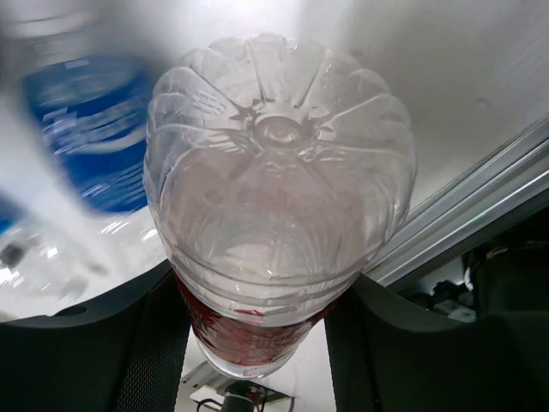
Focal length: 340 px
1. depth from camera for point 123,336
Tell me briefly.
Depth: 2.8 in.
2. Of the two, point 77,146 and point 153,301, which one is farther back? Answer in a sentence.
I'd go with point 77,146.
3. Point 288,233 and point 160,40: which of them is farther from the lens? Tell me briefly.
Farther: point 160,40
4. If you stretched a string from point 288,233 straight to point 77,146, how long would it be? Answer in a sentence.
It comes to 5.2 in.
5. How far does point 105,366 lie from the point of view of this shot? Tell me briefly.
Depth: 2.5 in.
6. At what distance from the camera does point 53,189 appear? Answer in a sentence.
It's roughly 12.3 in from the lens.
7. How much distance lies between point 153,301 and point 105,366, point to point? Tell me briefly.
Estimated: 1.0 in.
